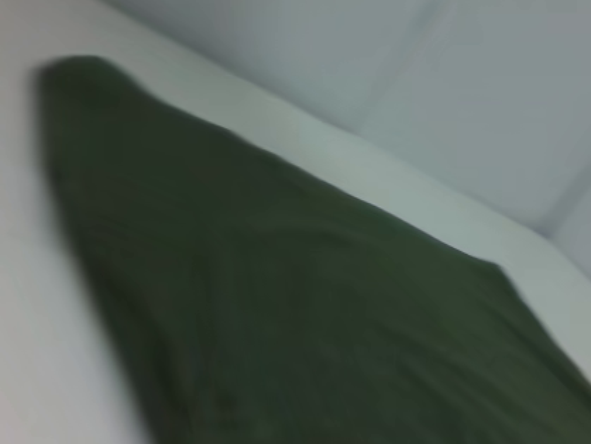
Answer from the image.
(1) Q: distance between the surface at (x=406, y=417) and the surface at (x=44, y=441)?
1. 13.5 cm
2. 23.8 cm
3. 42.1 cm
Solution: 2
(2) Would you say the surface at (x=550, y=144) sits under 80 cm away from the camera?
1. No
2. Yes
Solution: 1
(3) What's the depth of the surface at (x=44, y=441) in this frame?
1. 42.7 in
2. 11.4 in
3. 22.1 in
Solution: 2
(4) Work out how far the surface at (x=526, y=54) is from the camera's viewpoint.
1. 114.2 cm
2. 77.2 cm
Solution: 1
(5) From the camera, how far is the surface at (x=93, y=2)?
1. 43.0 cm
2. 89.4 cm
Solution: 2
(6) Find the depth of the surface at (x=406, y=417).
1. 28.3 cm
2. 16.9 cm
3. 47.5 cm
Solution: 3
